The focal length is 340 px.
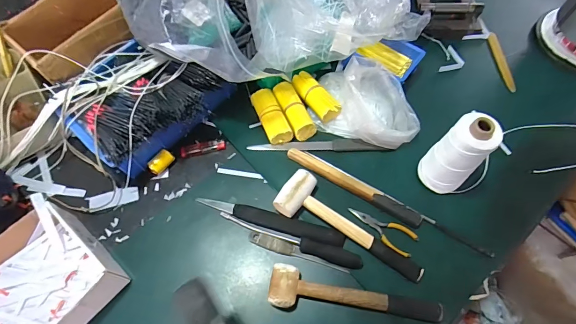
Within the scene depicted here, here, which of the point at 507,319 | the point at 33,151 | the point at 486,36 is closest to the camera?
the point at 33,151

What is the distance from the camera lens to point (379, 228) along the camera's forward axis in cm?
58.6

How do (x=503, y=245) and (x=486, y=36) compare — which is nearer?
(x=503, y=245)

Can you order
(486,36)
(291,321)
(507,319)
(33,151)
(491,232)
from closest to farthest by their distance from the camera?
(291,321) < (491,232) < (33,151) < (486,36) < (507,319)

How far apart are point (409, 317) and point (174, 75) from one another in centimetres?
55.5

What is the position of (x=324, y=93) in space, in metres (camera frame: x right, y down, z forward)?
(0.070, -0.131, 0.660)

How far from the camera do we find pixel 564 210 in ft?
3.098

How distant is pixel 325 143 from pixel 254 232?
22.0 cm

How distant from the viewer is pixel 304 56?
651mm

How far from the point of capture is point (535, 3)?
1.055 meters

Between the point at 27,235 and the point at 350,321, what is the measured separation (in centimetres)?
53.9

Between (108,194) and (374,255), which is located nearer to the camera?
(374,255)

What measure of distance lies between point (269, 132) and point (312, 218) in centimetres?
18.3

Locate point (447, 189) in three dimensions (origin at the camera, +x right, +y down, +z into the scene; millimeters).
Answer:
(289, 50, 618)

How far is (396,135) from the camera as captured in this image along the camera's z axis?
2.078 feet

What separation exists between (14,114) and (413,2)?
34.78 inches

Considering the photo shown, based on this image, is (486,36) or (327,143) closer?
(327,143)

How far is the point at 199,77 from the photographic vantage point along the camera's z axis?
1.993 feet

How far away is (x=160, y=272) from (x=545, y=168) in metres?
0.722

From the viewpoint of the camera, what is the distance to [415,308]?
530mm

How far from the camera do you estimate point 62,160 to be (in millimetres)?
672

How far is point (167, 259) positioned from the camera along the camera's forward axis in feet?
1.892

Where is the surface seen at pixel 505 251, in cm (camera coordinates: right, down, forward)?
(36.6, 15.1, 57.7)
